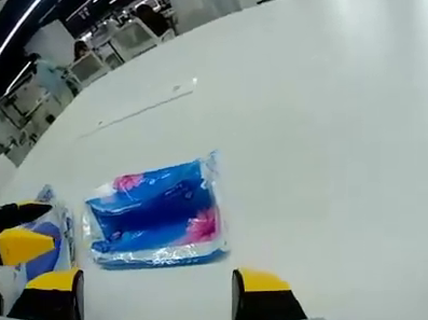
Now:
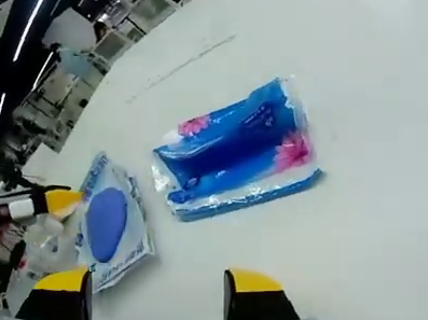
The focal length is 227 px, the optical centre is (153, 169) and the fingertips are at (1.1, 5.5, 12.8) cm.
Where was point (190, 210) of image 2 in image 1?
[109, 260]
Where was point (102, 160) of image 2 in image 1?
[47, 194]
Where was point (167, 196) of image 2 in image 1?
[91, 245]
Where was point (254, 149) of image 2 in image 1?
[172, 217]
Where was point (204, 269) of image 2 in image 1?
[120, 316]
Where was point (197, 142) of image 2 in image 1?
[124, 201]
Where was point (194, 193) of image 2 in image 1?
[114, 246]
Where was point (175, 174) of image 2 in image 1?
[101, 226]
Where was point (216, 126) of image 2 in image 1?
[146, 187]
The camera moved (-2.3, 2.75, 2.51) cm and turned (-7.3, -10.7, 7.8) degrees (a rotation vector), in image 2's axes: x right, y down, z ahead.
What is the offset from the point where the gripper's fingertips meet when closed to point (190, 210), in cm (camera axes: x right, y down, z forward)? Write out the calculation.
Same point in image 1: (109, 260)
Lens distortion: too large to triangulate
Depth ≈ 18.2 cm
Right of the camera = (x - centre x) · depth / focal length = (190 - 153) · 18.2 / 227 = 3.0 cm
Down from the camera = (y - centre y) · depth / focal length = (210 - 169) · 18.2 / 227 = 3.3 cm
Offset = (right, down, depth) - fingertips = (3.0, 3.3, 18.2) - (1.1, 5.5, 12.8) = (1.9, -2.2, 5.4) cm
Between the fingers? no
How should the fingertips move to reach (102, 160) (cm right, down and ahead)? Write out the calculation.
Same point in image 1: (47, 194)
Lens distortion: too large to triangulate
Depth ≈ 34.0 cm
Right of the camera ≈ -7.6 cm
Down from the camera ≈ -1.5 cm
Offset = (right, down, depth) - fingertips = (-7.6, -1.5, 34.0) - (1.1, 5.5, 12.8) = (-8.7, -7.0, 21.2) cm
Between the fingers? no
